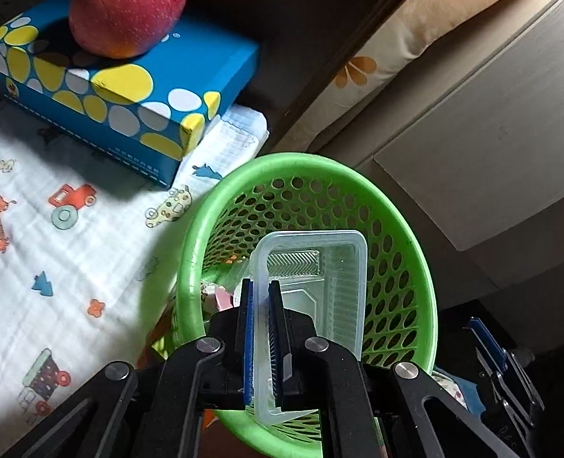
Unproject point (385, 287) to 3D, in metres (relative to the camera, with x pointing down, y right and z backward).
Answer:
(0.071, 0.125, -0.333)

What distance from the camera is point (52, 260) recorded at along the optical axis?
16.0 centimetres

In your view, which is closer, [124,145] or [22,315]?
[22,315]

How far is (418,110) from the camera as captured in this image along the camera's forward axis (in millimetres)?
487

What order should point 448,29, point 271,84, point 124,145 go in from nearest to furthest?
1. point 124,145
2. point 271,84
3. point 448,29

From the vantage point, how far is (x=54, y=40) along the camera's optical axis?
0.443ft

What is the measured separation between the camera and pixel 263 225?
0.342 meters

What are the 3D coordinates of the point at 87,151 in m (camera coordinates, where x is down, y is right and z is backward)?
(-0.065, -0.166, -0.204)

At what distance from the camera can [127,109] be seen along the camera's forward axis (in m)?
0.154

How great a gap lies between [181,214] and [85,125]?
4.31 inches

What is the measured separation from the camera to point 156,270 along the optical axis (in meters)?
0.196

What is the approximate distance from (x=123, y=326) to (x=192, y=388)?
0.462 ft

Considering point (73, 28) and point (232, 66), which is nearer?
point (73, 28)

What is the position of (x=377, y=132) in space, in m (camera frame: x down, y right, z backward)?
(-0.214, 0.217, -0.609)

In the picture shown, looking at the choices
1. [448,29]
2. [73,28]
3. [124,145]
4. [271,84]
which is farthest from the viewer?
[448,29]

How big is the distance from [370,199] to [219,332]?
253 millimetres

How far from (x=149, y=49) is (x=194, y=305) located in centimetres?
17.8

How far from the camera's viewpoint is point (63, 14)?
14.7cm

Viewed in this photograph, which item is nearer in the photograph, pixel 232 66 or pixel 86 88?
pixel 86 88

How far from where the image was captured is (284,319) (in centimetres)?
9.7

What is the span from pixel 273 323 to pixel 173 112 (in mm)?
138

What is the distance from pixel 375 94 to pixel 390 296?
0.581 meters

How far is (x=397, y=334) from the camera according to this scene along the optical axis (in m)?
0.300
